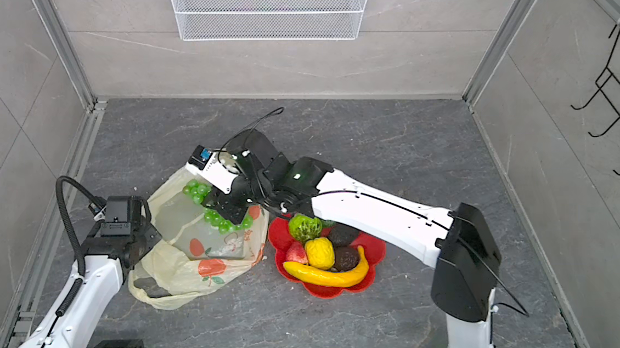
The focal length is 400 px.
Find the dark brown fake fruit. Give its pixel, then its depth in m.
(346, 258), 0.852 m
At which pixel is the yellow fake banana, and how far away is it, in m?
(342, 279), 0.812 m
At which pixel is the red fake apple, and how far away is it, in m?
(296, 252), 0.863 m
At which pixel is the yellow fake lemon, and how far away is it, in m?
(320, 252), 0.858 m
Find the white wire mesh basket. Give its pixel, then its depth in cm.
(230, 0), 92.1 cm
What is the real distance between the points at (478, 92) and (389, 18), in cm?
41.5
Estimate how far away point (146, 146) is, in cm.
112.0
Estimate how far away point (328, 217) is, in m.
0.58
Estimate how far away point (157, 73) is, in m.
1.20
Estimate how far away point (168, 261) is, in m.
0.87
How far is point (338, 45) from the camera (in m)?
1.12
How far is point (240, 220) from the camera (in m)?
0.71
